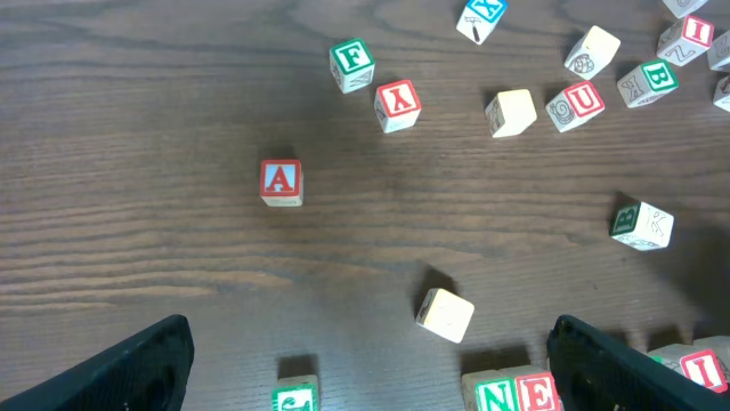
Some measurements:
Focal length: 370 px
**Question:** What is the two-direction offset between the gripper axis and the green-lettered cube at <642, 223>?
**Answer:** 228 millimetres to the right; 74 millimetres down.

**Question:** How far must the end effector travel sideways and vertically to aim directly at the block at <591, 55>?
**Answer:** 209 millimetres to the right; 47 millimetres up.

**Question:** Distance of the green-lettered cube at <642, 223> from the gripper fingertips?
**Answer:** 309 millimetres.

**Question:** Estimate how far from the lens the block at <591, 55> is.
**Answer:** 342 millimetres.

